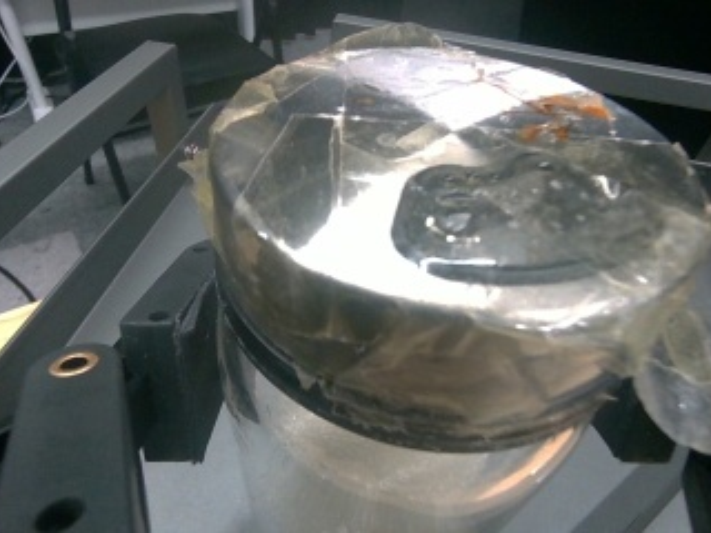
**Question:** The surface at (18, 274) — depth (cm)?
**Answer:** 119.7 centimetres

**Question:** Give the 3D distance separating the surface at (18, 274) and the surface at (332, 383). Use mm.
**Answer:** 1412 millimetres

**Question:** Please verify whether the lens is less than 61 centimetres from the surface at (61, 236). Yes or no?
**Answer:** no

